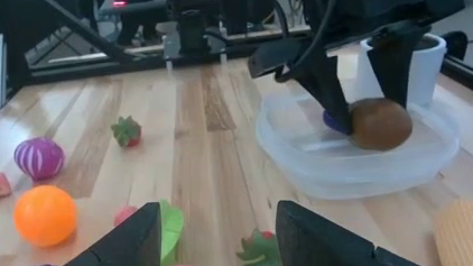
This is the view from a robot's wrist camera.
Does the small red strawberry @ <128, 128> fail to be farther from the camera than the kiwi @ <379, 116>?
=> no
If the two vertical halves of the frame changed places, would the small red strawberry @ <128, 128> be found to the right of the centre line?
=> yes
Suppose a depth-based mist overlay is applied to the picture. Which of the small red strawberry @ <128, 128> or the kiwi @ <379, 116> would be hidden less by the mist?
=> the kiwi
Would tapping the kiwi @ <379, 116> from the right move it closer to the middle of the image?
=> yes
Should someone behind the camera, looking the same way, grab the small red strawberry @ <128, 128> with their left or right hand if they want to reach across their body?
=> right
